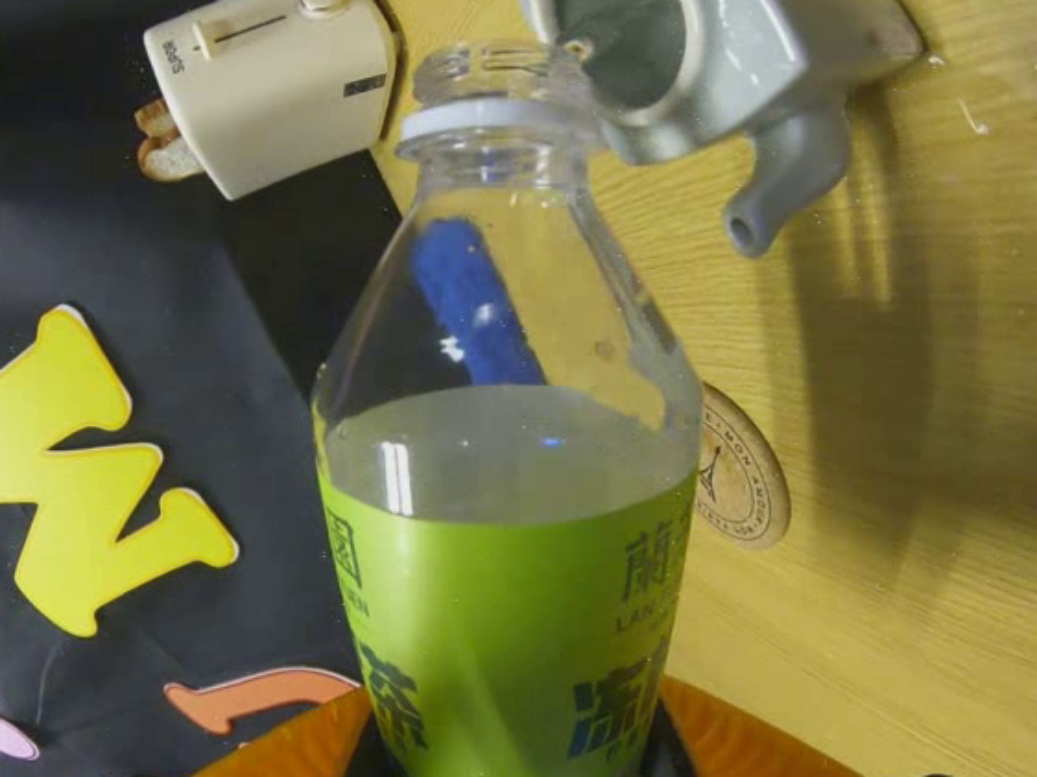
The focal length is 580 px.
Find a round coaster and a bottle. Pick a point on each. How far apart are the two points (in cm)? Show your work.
Round coaster: at (740, 482), depth: about 30.4 cm
Bottle: at (512, 395), depth: about 7.2 cm
Offset across the image: about 13.4 cm
Depth offset = 30.4 - 7.2 = 23.2 cm
Straight-line distance = sqrt(offset across the image^2 + depth offset^2) = sqrt(13.4^2 + 23.2^2) = 26.8 cm
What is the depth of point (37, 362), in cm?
43.9
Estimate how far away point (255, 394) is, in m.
0.517
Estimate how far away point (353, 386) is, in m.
0.077
